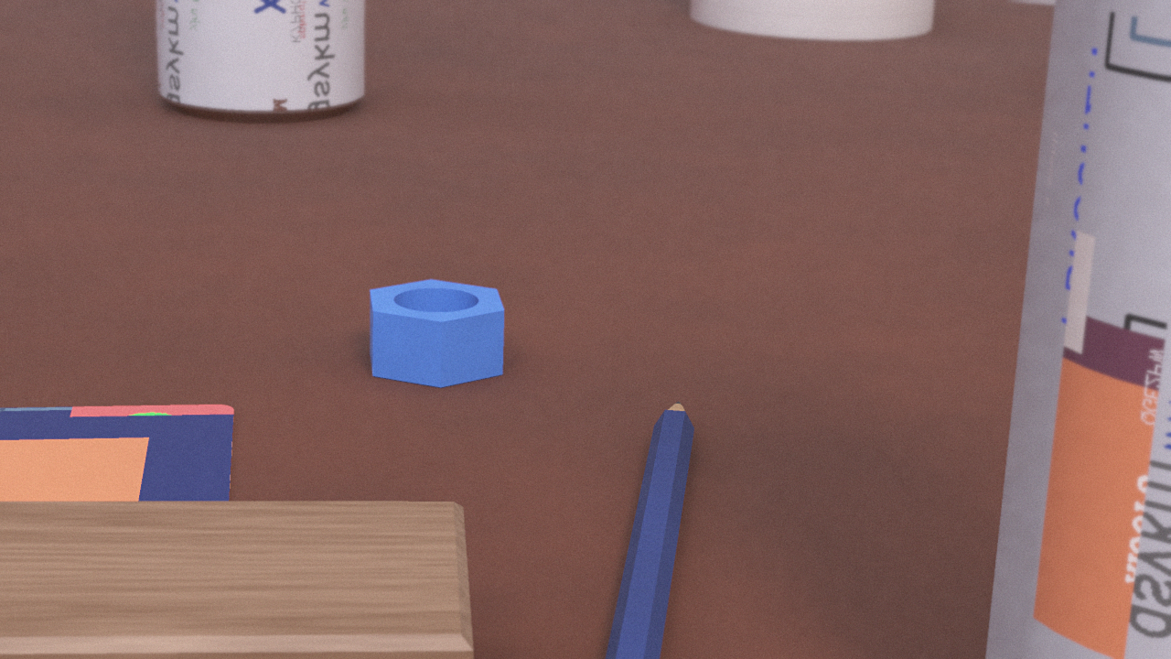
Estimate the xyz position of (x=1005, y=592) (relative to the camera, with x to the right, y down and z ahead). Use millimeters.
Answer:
(50, 31, 233)

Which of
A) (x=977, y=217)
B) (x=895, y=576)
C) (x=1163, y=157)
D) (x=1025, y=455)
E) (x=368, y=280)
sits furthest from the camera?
(x=977, y=217)

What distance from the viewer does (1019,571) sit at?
0.751ft

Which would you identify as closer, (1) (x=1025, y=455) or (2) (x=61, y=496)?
(1) (x=1025, y=455)

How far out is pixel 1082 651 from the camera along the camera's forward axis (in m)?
0.220

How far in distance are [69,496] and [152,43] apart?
1.514ft

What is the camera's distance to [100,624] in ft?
0.758

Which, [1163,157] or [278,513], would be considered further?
[278,513]

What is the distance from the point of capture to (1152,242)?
204mm

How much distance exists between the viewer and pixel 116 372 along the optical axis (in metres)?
0.386

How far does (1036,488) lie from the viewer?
224 millimetres

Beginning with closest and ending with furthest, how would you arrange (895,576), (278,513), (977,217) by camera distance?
(278,513) → (895,576) → (977,217)

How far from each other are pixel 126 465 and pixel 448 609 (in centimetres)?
11.7

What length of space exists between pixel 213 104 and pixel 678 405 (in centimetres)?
29.7

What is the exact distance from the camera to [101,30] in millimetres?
781

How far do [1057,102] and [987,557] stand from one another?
0.382ft

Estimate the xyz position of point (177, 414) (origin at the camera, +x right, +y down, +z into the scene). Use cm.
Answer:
(-7.5, 1.5, 36.2)

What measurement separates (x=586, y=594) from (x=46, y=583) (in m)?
0.086

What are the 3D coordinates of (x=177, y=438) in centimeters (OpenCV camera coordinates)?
(-7.2, 1.9, 35.0)

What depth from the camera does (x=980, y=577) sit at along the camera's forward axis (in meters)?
0.307

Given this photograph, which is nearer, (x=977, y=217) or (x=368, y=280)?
(x=368, y=280)

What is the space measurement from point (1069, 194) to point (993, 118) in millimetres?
469

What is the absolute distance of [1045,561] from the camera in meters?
0.223
